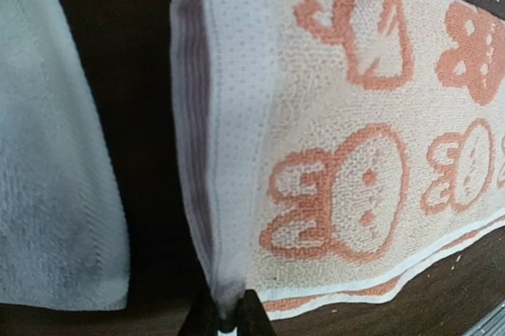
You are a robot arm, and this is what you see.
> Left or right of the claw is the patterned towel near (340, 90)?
right
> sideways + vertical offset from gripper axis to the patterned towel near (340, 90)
right 35 mm / up 65 mm
